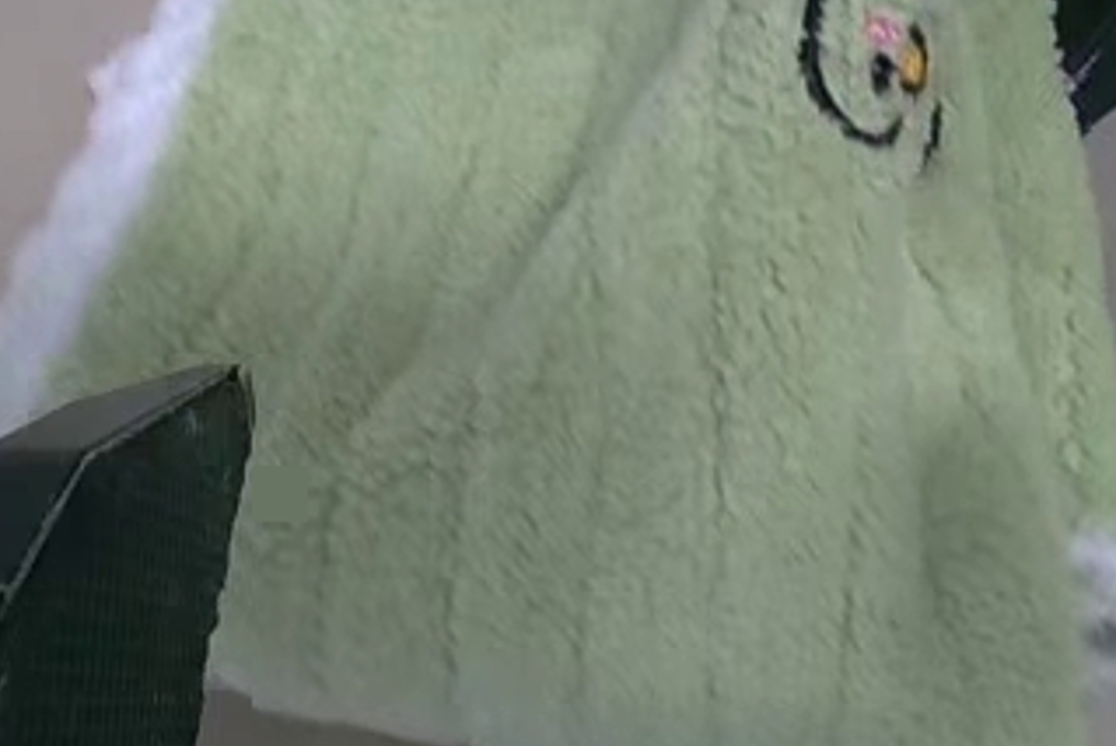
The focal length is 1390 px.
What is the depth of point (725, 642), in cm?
11.5
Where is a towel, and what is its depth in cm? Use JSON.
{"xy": [624, 208], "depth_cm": 13.0}
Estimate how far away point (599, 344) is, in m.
0.124
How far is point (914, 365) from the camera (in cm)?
12.3
